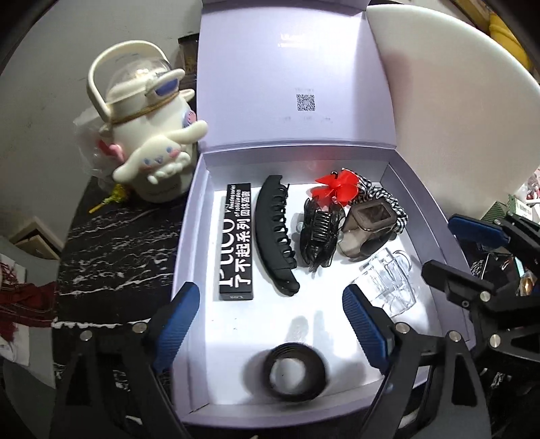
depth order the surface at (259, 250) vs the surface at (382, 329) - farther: The surface at (259, 250)
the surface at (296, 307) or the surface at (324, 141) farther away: The surface at (324, 141)
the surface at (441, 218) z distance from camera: 14.3 cm
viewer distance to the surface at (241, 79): 17.1 cm
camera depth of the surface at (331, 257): 16.9 cm
